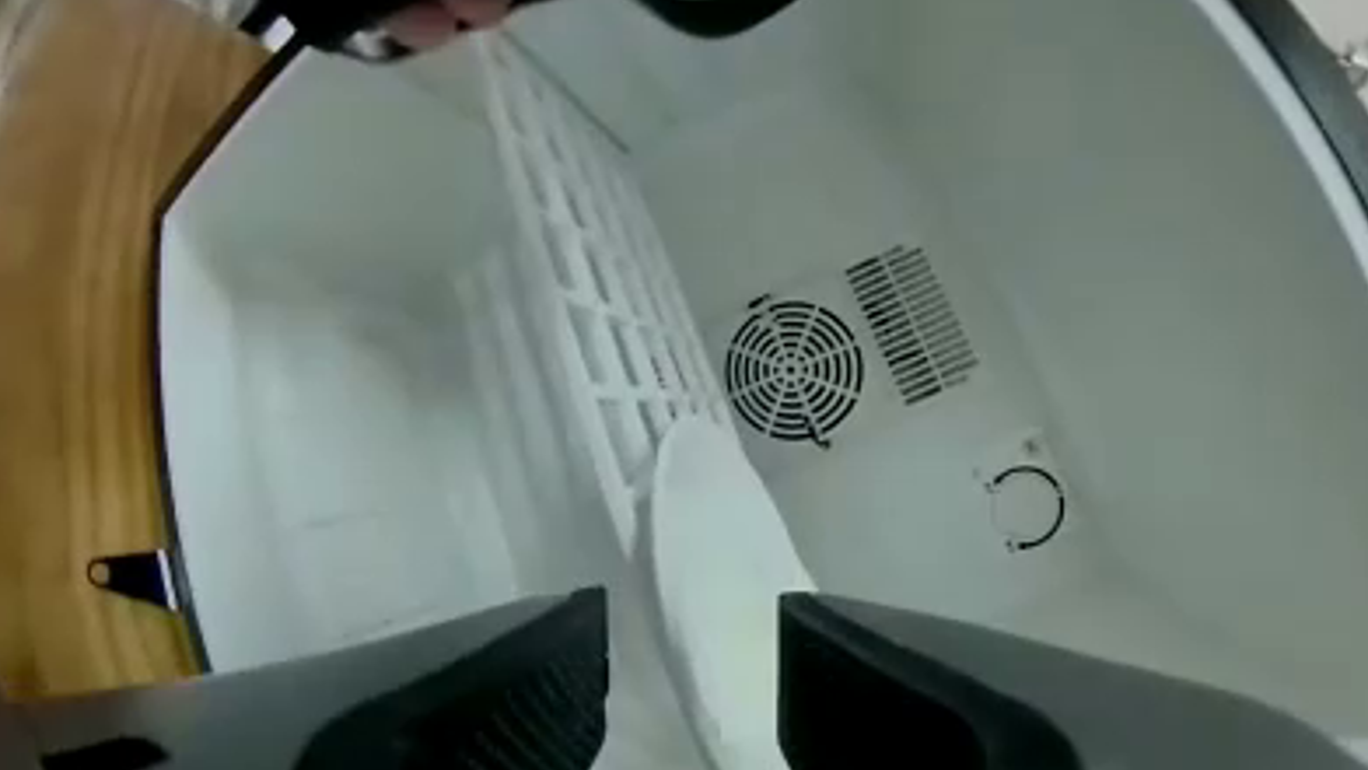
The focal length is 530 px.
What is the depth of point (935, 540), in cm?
27.4
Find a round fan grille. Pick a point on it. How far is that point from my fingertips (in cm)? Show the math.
Where the fingertips would meet: at (650, 575), depth ~ 10.7 cm
Round fan grille: at (795, 365), depth ~ 30.8 cm
Forward = object depth - fingertip depth = 30.8 - 10.7 = 20.1 cm
Right of the fingertips ~ 7.3 cm
Down from the fingertips ~ -3.0 cm
Distance = sqrt(forward**2 + right**2 + down**2) = sqrt(20.1**2 + 7.3**2 + (-3.0)**2) = 21.6 cm
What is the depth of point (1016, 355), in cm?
27.0
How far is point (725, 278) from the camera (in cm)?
32.9
